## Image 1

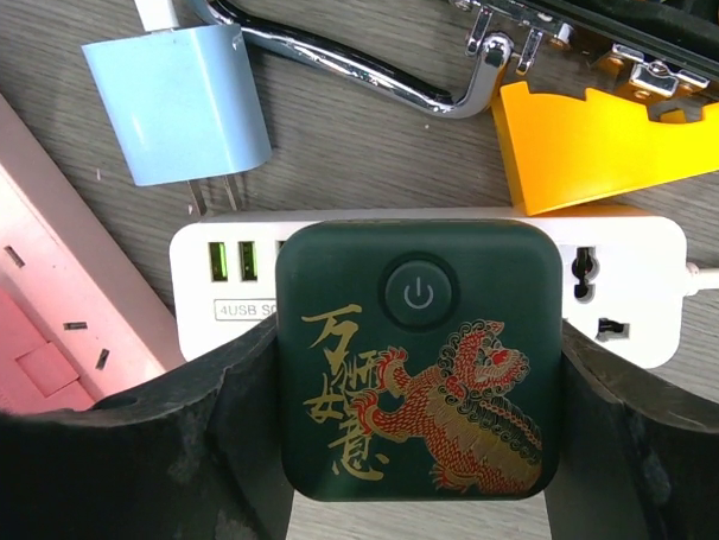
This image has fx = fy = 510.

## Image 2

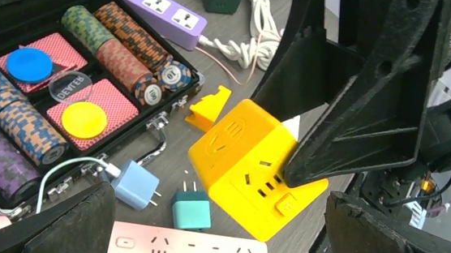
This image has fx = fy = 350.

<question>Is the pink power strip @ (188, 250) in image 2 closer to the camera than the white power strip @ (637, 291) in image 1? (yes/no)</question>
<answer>No.</answer>
